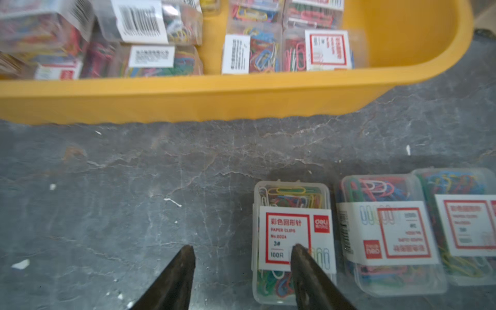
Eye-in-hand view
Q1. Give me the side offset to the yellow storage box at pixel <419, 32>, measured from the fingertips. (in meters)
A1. 0.116m to the right

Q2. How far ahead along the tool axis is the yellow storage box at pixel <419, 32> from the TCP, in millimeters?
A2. 75mm

